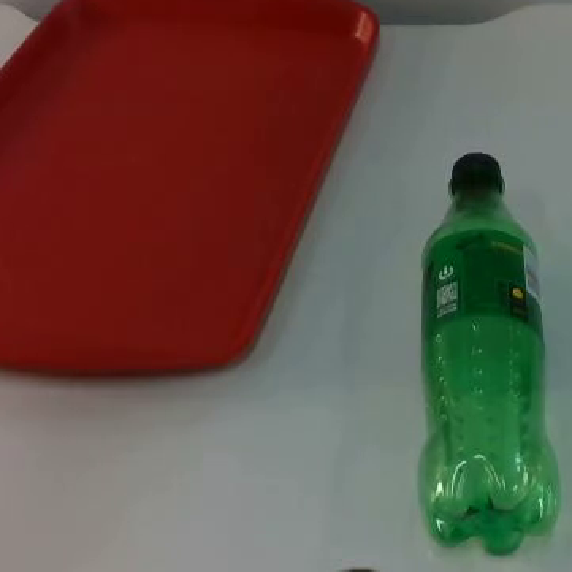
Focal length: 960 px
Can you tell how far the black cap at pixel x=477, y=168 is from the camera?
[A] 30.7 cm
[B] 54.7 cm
B
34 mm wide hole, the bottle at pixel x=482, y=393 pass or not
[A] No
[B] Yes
A
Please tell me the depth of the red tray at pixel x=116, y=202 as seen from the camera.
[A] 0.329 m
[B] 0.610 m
B
